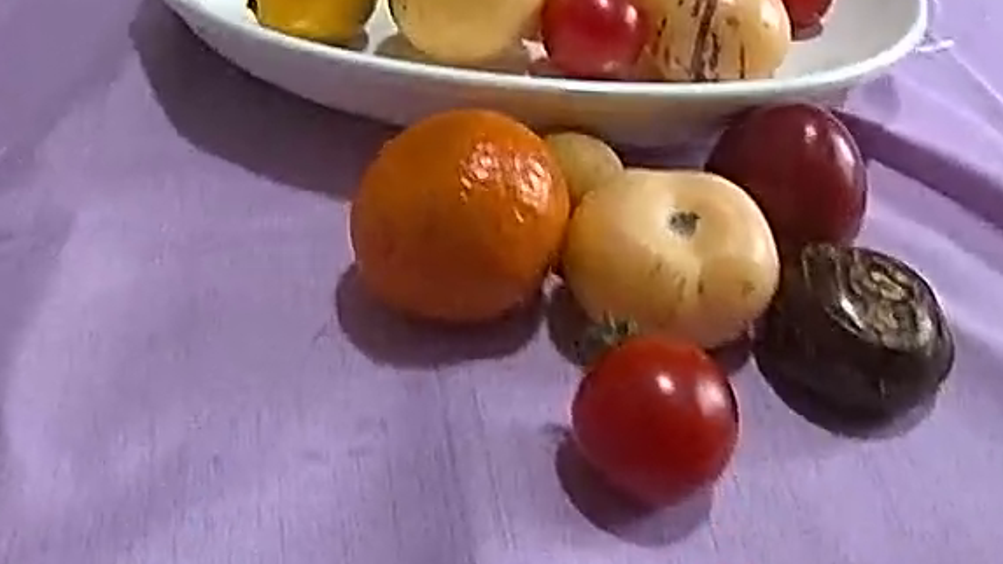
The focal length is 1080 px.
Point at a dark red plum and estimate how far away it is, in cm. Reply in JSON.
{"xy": [786, 176], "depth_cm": 23.7}
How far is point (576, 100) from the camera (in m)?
0.241
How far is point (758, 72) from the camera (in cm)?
28.5
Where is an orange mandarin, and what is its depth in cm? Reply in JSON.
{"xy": [457, 214], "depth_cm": 20.9}
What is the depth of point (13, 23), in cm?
34.4
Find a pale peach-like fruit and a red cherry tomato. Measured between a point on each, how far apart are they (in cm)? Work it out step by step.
Pale peach-like fruit: at (669, 258), depth ≈ 21.2 cm
Red cherry tomato: at (655, 415), depth ≈ 18.7 cm
Offset in the image plane ≈ 3.2 cm
Depth offset = 21.2 − 18.7 = 2.5 cm
Total distance = √(offset in the image plane² + depth offset²) = √(3.2² + 2.5²) = 4.1 cm
